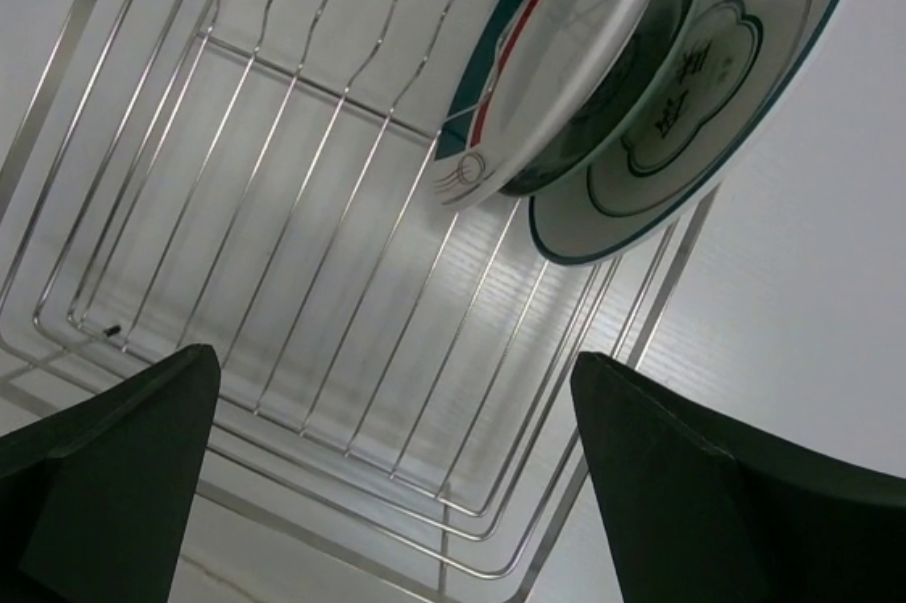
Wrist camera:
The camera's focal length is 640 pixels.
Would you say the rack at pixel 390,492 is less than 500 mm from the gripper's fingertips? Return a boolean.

true

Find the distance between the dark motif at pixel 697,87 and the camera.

276 mm

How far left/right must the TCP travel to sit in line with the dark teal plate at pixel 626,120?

right by 95 mm

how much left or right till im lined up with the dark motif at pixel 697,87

right by 134 mm

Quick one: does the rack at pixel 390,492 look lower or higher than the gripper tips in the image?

lower

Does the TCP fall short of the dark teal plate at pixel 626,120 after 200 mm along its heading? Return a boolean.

false

